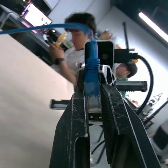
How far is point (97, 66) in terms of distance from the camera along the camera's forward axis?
9.9 cm

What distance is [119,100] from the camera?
75mm

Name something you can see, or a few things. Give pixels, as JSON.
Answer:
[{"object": "long ceiling strip light", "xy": [164, 33]}, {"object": "person", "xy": [73, 52]}, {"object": "lit screen", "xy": [36, 15]}]

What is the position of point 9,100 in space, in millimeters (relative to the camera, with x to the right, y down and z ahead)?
(-137, 31, 250)

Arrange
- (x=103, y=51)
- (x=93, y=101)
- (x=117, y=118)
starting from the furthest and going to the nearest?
(x=103, y=51), (x=93, y=101), (x=117, y=118)

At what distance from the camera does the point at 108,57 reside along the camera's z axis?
0.620 ft

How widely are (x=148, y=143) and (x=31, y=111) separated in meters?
0.252

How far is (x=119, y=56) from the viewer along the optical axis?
207 millimetres

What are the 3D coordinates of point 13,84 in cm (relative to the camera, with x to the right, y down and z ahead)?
(-15.6, 0.1, 30.0)

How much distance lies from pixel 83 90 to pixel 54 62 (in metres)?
0.862

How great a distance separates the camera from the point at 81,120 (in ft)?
0.204

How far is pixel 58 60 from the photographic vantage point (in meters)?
0.908

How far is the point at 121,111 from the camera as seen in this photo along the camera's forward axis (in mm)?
66

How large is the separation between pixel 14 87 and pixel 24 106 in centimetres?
5.6

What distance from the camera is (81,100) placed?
7.6 centimetres

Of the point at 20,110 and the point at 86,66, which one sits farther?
the point at 20,110

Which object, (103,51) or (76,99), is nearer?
(76,99)
